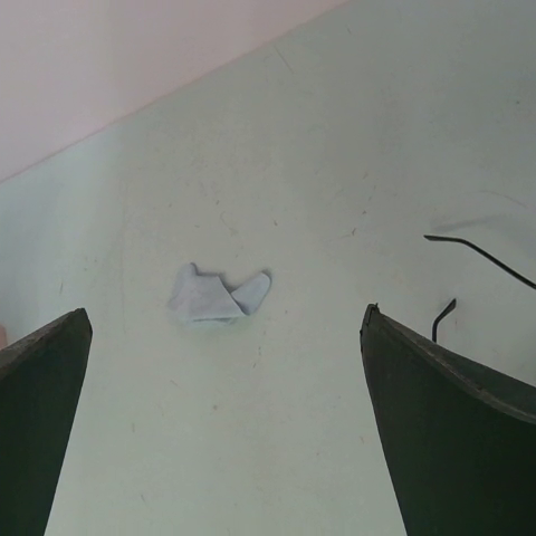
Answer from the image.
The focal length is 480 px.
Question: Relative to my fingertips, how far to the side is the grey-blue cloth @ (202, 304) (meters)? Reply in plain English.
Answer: The lateral shift required before the jaws line up with the grey-blue cloth is 0.025 meters left.

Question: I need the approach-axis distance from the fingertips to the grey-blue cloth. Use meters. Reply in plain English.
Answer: Moving straight along its axis, the tool tip reaches the level of the grey-blue cloth after 0.203 meters.

